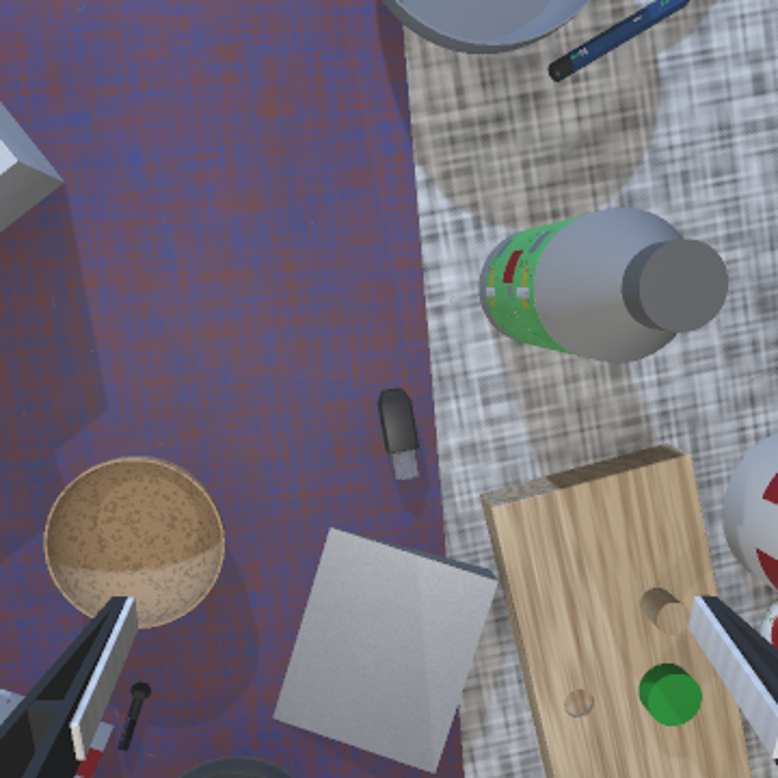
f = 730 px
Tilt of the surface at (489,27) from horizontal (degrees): 1
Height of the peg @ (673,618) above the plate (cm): 2
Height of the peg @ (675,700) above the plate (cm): 1
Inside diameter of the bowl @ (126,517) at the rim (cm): 8
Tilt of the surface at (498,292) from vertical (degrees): 0
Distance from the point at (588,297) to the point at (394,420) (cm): 14
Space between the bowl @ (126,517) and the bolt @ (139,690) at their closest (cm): 5
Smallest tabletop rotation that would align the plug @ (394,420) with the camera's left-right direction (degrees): 80
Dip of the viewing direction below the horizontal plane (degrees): 79
